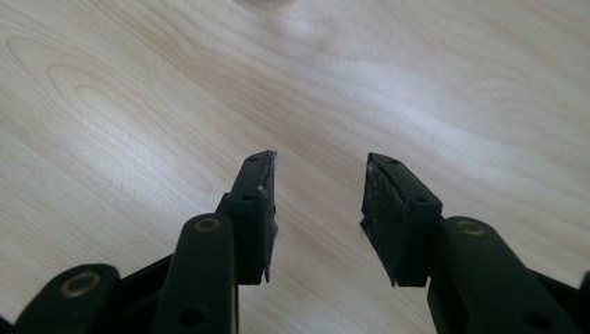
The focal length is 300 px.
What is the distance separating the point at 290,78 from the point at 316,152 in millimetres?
48

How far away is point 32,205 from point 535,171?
311mm

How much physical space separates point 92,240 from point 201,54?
131mm

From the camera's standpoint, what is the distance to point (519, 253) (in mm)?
187

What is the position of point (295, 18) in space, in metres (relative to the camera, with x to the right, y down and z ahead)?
(0.001, -0.091, 0.185)

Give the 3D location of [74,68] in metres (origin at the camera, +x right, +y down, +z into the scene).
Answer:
(-0.135, -0.060, 0.184)

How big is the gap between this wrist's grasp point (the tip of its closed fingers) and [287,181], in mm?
73

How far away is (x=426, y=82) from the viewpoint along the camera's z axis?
186mm

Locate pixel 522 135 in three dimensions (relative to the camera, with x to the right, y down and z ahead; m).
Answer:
(0.142, -0.019, 0.187)

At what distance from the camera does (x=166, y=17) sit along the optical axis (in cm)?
18.4

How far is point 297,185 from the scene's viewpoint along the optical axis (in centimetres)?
18.4

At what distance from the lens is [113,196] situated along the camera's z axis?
0.18 meters

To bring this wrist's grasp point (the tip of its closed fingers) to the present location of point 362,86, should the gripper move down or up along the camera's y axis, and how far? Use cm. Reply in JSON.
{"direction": "up", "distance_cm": 5.5}

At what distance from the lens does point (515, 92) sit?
0.19 metres

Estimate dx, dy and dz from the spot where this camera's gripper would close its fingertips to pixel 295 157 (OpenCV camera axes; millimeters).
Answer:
(-8, -12, 71)

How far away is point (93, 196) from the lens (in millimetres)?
183

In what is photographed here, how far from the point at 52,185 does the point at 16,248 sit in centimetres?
4.4

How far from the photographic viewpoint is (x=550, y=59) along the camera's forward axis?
0.615 ft

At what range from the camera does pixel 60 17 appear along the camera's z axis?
0.18 m

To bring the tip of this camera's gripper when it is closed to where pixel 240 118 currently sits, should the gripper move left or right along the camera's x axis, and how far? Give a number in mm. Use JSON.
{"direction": "left", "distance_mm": 42}

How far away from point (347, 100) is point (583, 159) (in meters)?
0.15
